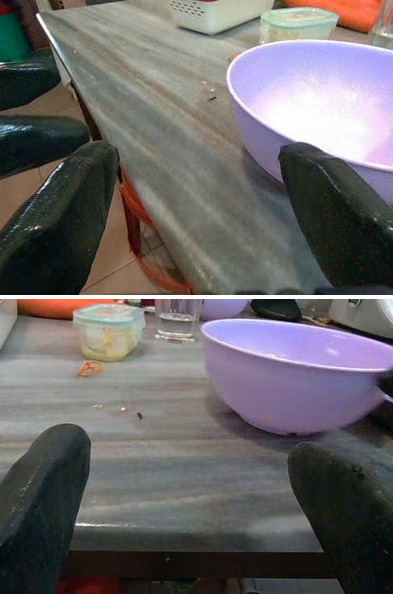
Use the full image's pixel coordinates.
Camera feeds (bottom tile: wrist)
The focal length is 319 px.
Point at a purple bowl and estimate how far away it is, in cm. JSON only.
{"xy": [298, 371], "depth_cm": 17.6}
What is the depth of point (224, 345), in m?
0.20
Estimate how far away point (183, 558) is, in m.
0.16
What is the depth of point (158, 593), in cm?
88.5
